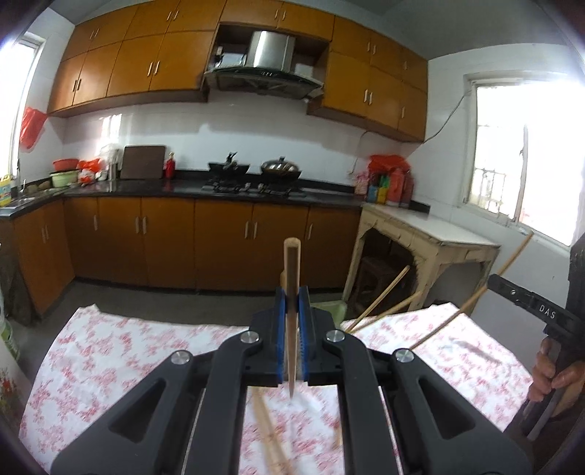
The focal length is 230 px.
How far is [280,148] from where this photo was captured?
1852 mm

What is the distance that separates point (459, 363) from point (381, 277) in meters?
0.93

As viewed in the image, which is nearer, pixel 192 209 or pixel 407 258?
pixel 192 209

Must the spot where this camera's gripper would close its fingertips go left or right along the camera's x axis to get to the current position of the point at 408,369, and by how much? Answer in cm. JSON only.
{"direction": "right", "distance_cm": 4.0}

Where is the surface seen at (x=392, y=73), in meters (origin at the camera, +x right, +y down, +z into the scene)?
(0.904, -1.480, 1.460)

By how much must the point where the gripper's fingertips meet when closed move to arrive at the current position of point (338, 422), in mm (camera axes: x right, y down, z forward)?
(78, 276, 146)

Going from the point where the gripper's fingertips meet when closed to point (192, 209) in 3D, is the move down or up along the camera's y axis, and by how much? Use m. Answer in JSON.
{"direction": "up", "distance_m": 0.218}

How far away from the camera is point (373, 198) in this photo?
79.49 inches

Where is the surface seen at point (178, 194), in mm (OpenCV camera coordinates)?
(-701, -273, 1256)

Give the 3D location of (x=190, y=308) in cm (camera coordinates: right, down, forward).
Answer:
(-69.7, 48.0, 138.0)

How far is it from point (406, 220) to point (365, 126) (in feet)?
3.87

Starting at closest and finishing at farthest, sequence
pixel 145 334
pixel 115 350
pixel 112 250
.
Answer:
pixel 115 350 < pixel 145 334 < pixel 112 250

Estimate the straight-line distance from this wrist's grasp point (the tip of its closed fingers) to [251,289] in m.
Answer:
1.57

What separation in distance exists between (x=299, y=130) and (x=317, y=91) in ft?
1.42

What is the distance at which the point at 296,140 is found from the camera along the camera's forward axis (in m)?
1.86

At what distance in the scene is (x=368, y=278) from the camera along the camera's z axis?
4.980 ft

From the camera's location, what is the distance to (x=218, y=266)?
1492mm

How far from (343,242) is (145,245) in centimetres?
143.5

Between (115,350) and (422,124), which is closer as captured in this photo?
(115,350)

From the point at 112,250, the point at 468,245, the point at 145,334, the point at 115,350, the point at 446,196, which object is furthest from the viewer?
the point at 446,196

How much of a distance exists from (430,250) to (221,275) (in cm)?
132.3

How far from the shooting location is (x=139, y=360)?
1.029 feet

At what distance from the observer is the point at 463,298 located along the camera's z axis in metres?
1.36

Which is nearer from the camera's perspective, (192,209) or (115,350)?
(115,350)

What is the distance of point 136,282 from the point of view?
1367 millimetres

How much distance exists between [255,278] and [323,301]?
1.824ft

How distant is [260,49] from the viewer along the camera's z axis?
1.23m
